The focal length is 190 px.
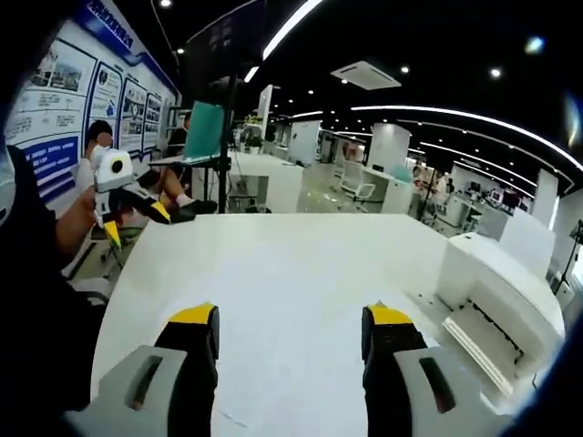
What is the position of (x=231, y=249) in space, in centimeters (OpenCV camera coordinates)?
(-13.2, 6.4, 41.3)

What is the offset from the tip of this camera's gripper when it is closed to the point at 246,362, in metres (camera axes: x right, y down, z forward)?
(-0.066, 0.119, 0.057)

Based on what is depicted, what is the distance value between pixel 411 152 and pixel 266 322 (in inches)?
258.98

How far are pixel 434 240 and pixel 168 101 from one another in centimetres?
527.6

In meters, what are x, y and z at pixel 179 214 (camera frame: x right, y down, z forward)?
(-0.318, -0.020, 0.486)

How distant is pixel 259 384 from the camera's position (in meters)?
0.158

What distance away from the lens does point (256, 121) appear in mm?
3084

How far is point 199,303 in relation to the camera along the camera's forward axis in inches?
10.13

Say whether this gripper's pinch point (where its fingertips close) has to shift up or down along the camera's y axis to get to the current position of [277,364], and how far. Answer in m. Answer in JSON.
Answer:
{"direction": "down", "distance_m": 0.123}

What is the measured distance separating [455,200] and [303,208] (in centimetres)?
350.8

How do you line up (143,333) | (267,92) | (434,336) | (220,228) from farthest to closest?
1. (267,92)
2. (220,228)
3. (434,336)
4. (143,333)

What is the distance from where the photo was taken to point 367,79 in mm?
2449

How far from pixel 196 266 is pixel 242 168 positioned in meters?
1.728

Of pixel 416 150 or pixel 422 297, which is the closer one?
pixel 422 297

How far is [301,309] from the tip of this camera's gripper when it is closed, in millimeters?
180

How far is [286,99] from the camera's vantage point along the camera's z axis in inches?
185.55

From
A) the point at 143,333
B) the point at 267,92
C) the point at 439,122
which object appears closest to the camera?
the point at 143,333

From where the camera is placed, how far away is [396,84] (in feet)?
7.242

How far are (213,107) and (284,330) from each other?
0.844m

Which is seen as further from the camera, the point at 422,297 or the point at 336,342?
the point at 422,297

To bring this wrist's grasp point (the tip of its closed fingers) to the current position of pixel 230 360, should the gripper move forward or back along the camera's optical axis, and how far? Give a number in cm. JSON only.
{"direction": "forward", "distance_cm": 5.6}

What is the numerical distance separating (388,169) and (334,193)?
2171 millimetres

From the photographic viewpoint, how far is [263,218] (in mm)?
600

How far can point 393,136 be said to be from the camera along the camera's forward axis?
4751 millimetres

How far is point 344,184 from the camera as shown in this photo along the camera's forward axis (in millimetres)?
3453

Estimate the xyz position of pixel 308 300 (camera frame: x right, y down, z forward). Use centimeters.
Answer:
(3.0, 13.6, 30.8)

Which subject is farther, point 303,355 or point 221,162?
point 221,162
